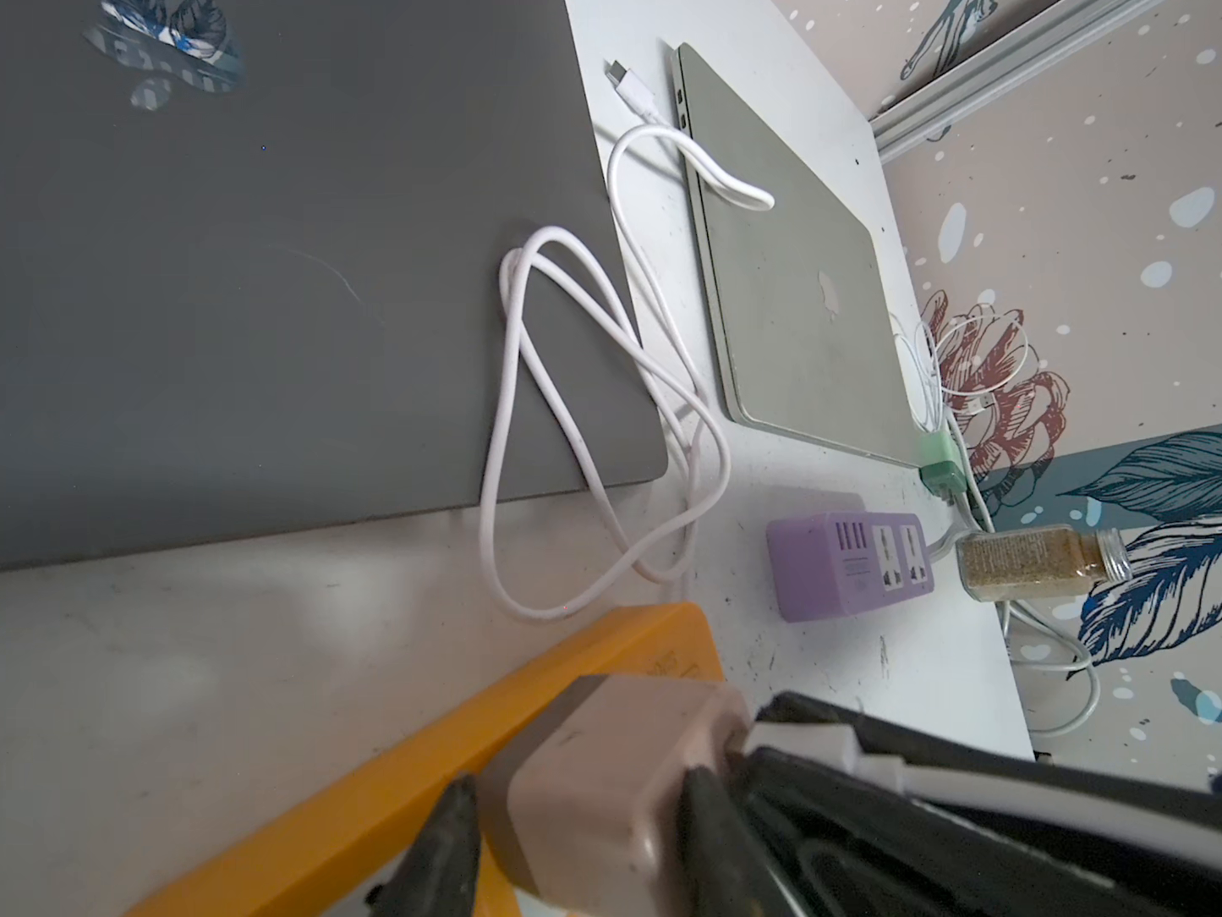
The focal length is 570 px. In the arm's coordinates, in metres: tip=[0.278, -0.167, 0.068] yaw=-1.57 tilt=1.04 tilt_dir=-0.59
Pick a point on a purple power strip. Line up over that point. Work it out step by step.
Purple power strip: at (847, 561)
Spot straight below the gripper: (570, 797)
Error right in the picture ~ 0.214 m
Error up in the picture ~ 0.070 m
Picture right, in the arm's axes = (cos(yaw), sin(yaw)) = (cos(-1.57), sin(-1.57)) = (0.001, -1.000)
Picture up, in the arm's axes = (-sin(yaw), cos(yaw)) = (1.000, 0.001)
Move = error right * picture right + error up * picture up = 0.214 * (0.001, -1.000) + 0.070 * (1.000, 0.001) = (0.070, -0.214) m
New position = tip + move = (0.278, -0.167) + (0.070, -0.214) = (0.348, -0.381) m
Length of the move = sqrt(0.070**2 + (-0.214)**2) = 0.225 m
Lined up already (within 0.02 m)? 0.225 >= 0.02, so no
